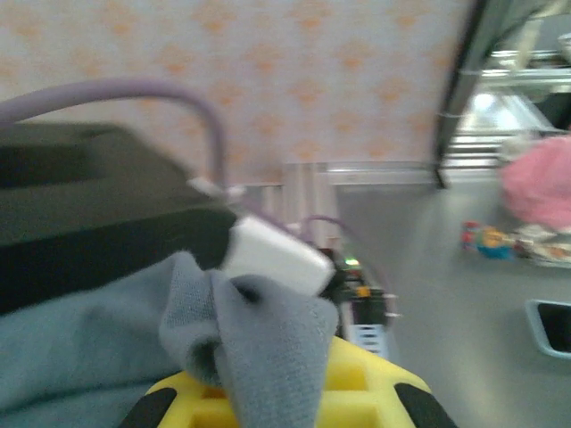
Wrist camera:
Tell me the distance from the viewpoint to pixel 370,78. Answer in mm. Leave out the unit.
576
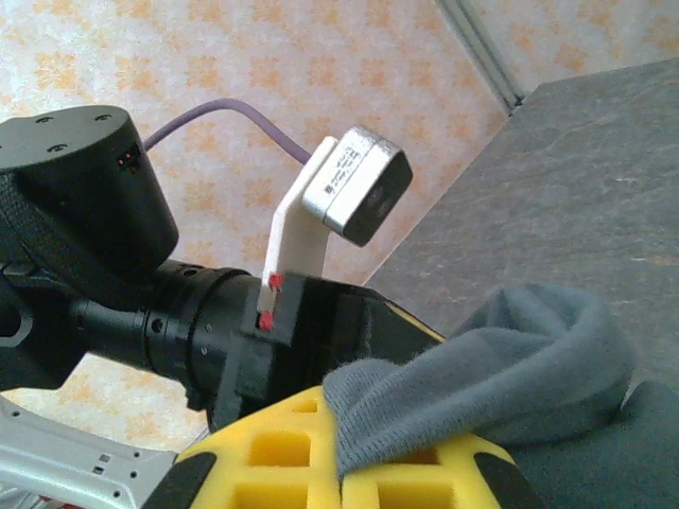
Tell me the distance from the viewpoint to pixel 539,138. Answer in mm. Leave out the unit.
632
